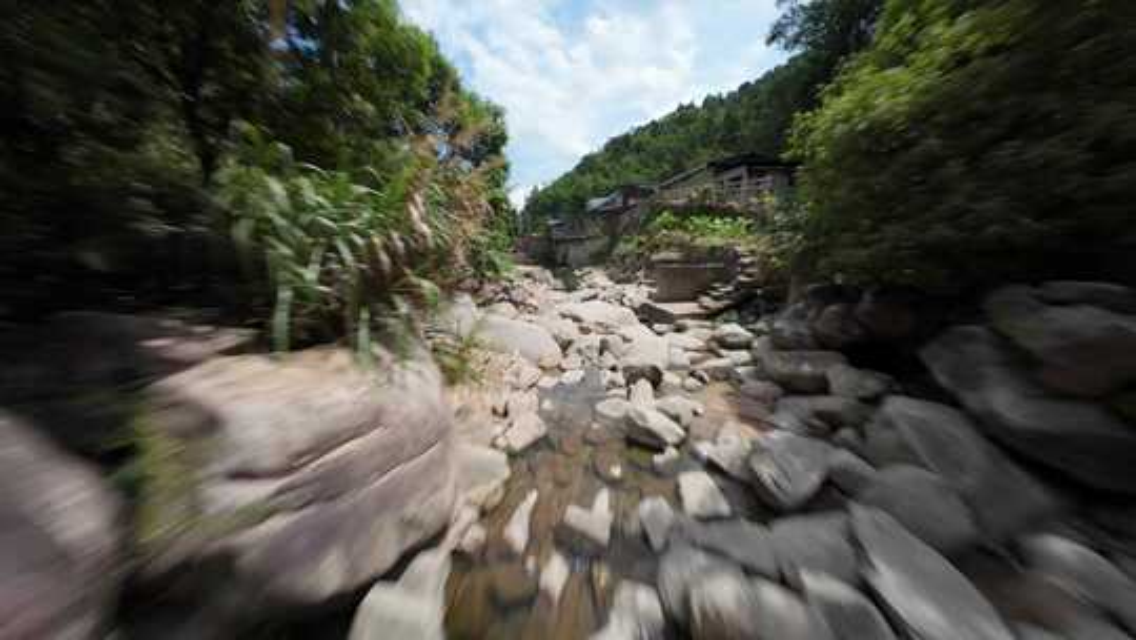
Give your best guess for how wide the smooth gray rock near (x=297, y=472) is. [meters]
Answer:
1.600 meters
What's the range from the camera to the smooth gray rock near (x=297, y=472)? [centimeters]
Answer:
205.4 centimeters
